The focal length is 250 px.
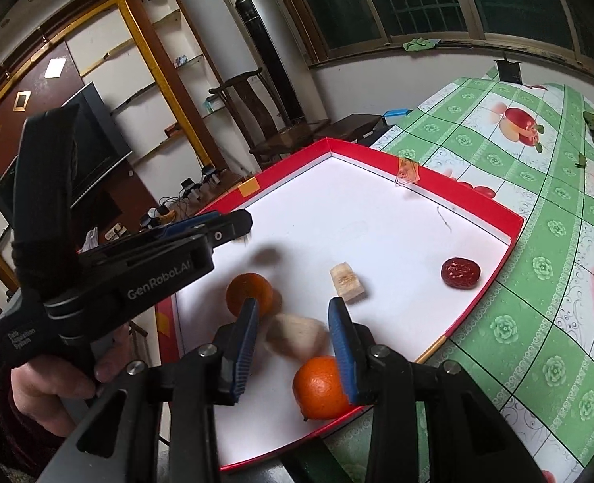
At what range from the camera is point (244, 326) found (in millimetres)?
95

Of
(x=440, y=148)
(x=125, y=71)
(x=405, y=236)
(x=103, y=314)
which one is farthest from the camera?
(x=125, y=71)

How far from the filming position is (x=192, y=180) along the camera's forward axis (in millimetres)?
1802

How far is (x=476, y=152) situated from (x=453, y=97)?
5.56 inches

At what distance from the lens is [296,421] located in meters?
0.110

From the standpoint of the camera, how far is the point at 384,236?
18.9 centimetres

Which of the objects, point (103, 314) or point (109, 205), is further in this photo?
point (109, 205)

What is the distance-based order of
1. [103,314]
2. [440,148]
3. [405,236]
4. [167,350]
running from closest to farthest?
[103,314] < [167,350] < [405,236] < [440,148]

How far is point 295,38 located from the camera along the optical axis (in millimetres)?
1404

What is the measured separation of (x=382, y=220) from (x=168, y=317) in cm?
20.4

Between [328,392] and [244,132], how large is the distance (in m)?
1.634

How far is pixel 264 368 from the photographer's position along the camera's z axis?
141mm

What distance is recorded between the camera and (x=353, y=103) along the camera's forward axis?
5.324ft

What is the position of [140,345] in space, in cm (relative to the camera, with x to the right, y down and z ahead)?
(-93.8, 62.5, 115.0)

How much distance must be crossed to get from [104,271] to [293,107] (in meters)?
1.832

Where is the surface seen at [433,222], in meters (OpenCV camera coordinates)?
(0.114, -0.016, 0.181)

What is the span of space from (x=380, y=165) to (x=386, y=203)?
0.054 metres

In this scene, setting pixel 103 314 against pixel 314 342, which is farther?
pixel 314 342

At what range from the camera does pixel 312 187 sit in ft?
0.916

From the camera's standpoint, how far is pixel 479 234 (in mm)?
154

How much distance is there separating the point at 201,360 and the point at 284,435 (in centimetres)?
8.0

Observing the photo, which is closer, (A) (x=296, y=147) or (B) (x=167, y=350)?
(B) (x=167, y=350)

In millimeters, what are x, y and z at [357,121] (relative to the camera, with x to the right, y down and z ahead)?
(356, -706, 1286)
